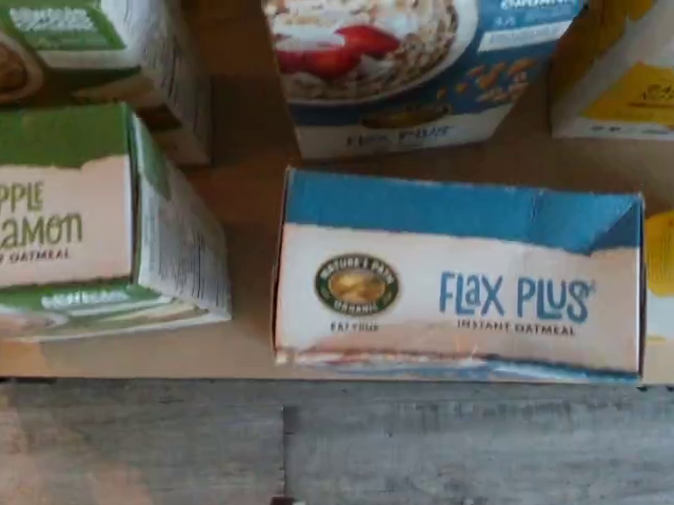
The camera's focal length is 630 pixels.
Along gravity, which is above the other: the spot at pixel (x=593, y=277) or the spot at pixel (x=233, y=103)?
The spot at pixel (x=593, y=277)

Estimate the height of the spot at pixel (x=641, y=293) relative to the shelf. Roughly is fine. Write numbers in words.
Twenty centimetres

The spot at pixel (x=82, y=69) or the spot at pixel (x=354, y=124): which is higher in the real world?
The spot at pixel (x=82, y=69)

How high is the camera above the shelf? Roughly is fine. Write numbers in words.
Forty-two centimetres

